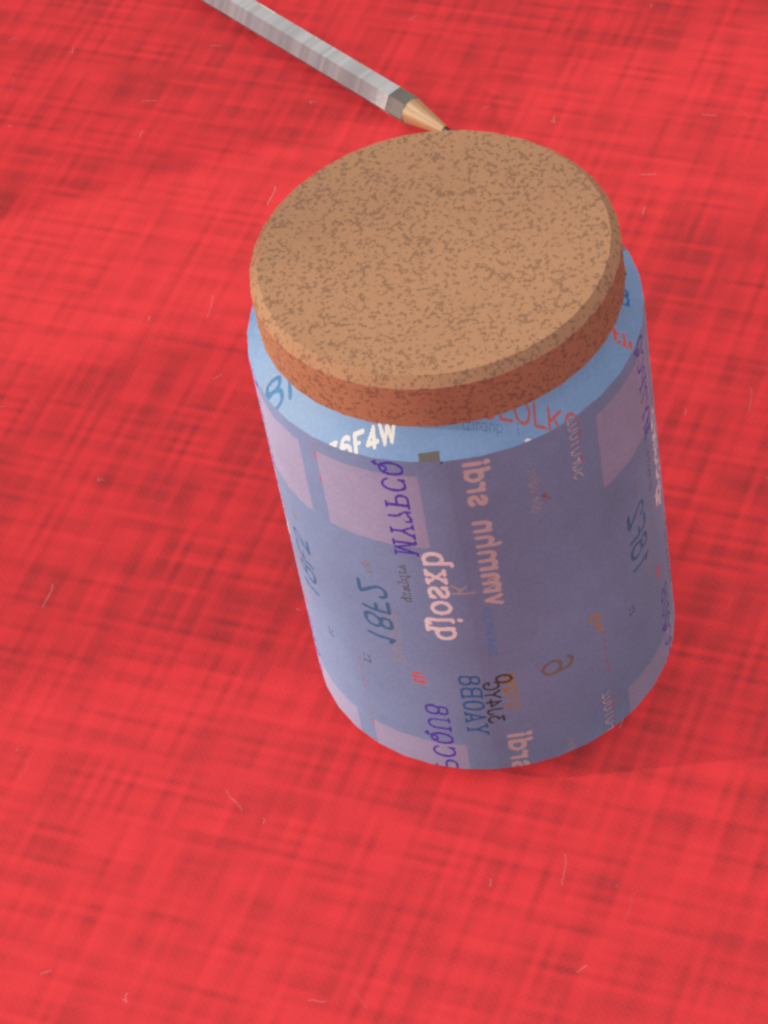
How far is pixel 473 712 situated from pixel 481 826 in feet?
0.10

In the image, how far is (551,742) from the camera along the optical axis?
0.72m

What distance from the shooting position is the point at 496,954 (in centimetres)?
69.4

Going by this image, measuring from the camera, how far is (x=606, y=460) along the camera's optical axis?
2.181 feet

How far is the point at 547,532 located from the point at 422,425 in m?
0.04

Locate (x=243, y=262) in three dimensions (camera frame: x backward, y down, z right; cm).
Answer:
(-85.7, -6.9, -3.9)

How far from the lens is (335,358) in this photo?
640 millimetres

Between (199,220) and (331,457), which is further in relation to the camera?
(199,220)

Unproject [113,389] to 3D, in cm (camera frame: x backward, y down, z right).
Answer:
(-83.1, -3.3, -7.2)

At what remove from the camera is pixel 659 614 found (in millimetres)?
721

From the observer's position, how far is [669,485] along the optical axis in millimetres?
781

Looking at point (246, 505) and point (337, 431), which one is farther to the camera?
point (246, 505)

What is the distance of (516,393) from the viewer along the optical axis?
2.096 ft

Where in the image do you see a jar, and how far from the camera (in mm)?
(465,445), 644 mm

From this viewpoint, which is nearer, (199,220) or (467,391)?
(467,391)

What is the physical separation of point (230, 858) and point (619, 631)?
105mm

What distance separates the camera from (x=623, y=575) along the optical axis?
69.4 centimetres

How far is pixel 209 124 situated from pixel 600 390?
27.9 cm
